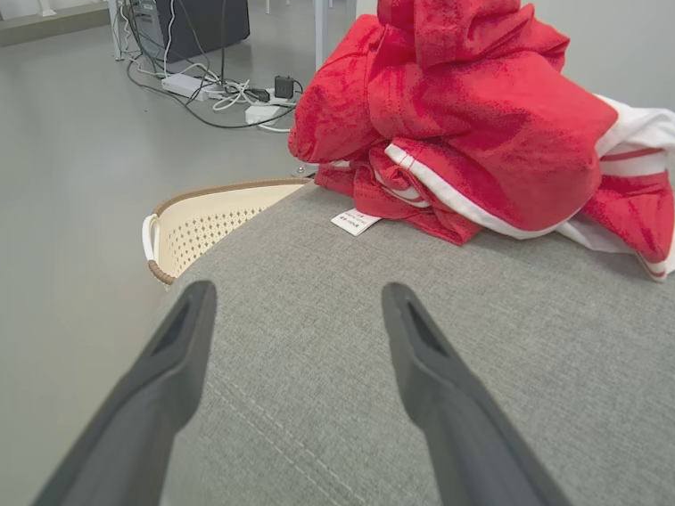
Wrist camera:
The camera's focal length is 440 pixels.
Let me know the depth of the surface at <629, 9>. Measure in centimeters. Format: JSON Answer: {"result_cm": 65}
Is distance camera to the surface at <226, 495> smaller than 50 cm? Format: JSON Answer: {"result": true}
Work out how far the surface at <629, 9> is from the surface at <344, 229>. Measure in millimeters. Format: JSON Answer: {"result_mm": 649}
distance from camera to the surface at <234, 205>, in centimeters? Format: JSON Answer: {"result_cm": 81}
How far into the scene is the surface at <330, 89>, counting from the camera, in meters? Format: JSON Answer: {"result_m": 0.27}
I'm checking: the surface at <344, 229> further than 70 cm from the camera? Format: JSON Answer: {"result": false}
